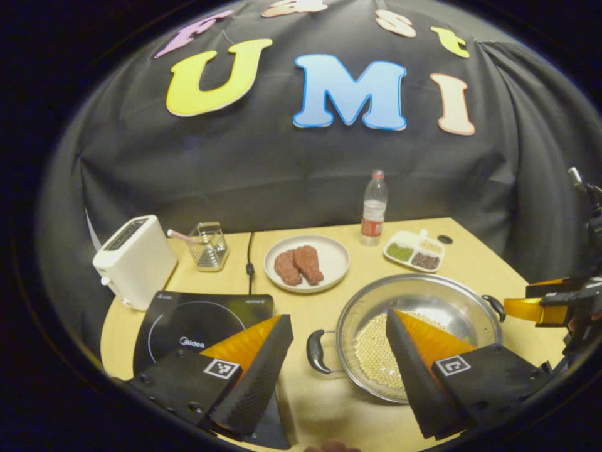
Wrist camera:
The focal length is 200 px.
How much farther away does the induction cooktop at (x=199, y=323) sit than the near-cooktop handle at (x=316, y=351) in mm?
Roughly 65 mm.
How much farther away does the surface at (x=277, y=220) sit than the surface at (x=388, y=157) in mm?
Roughly 119 mm.
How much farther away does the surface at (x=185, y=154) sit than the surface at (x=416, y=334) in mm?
Roughly 391 mm.
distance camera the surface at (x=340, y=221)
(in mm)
It's about 623 mm away.
